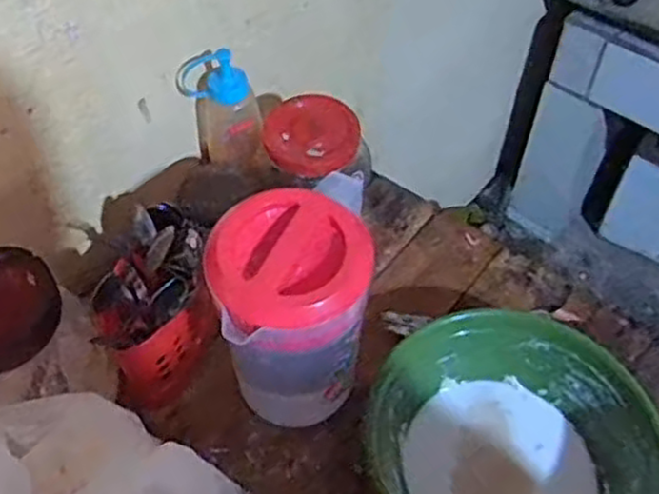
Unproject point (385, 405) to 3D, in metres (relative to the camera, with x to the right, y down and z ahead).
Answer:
(0.049, 0.142, 0.671)

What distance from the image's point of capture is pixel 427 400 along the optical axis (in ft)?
2.325

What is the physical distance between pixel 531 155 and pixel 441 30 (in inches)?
14.87

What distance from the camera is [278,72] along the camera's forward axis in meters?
0.895

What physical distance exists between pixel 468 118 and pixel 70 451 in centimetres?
139.8

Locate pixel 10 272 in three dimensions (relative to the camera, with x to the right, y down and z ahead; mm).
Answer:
(-257, 20, 565)

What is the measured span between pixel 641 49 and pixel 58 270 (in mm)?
1118

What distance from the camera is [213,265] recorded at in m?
0.545

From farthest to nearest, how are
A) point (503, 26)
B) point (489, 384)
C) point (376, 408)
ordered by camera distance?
point (503, 26), point (489, 384), point (376, 408)

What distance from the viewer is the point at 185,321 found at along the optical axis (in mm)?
699

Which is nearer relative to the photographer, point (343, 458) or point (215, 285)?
point (215, 285)

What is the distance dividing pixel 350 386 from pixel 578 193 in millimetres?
1269

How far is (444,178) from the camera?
1.868 metres

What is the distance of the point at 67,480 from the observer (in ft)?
1.728

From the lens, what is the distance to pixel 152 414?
0.718 m

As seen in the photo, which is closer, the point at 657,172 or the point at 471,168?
the point at 657,172

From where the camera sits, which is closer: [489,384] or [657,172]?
[489,384]

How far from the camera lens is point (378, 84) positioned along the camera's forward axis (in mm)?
1099

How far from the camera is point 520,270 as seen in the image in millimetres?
820

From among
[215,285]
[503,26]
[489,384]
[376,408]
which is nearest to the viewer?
[215,285]

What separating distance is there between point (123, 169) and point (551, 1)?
3.405 feet

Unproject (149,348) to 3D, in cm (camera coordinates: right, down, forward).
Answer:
(-17.3, 9.6, 68.2)

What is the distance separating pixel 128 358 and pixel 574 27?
1.143m
